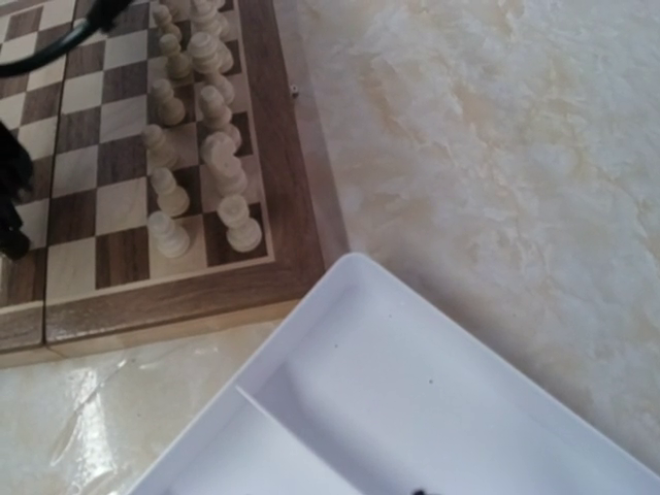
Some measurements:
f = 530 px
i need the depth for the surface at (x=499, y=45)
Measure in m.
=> About 0.335m from the camera.
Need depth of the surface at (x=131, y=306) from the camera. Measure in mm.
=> It's about 246mm away.
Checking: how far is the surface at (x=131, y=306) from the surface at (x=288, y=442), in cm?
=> Around 9.9cm.
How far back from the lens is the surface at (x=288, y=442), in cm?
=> 23.6cm or so.
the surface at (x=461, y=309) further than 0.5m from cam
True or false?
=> false
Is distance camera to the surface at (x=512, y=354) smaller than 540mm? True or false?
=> true
